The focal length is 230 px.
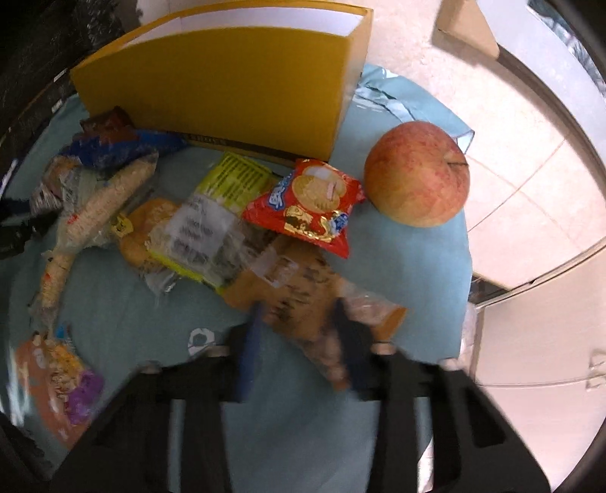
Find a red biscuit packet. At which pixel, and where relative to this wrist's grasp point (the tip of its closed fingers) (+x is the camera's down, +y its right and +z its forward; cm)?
(307, 205), offset (-6.2, 0.3, 0.9)

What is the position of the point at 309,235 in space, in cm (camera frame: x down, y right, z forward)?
(-0.7, 0.5, 13.1)

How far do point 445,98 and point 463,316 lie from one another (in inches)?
13.73

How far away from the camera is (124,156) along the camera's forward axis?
0.135 m

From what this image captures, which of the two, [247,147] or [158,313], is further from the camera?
[247,147]

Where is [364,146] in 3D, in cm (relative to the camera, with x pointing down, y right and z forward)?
(-10.0, 6.2, 20.9)

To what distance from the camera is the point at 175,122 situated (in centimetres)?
16.9

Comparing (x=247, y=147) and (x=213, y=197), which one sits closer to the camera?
(x=213, y=197)

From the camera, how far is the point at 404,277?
6.13 inches

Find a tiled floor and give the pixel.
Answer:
(530,190)

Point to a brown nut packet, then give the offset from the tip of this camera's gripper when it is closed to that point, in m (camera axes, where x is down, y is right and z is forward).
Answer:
(303, 288), offset (-0.015, 0.000, -0.006)

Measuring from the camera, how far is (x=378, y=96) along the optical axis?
0.815 ft

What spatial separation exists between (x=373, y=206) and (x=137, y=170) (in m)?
0.196

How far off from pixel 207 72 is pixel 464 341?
1.217m

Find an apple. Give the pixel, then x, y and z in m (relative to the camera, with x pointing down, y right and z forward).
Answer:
(419, 175), at (-0.043, 0.070, 0.121)

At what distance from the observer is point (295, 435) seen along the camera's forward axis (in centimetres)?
10.8

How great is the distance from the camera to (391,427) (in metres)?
0.043

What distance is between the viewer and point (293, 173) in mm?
150

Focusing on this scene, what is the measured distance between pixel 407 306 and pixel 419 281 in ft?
0.074

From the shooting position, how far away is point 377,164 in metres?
0.140

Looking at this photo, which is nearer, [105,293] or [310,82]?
[310,82]
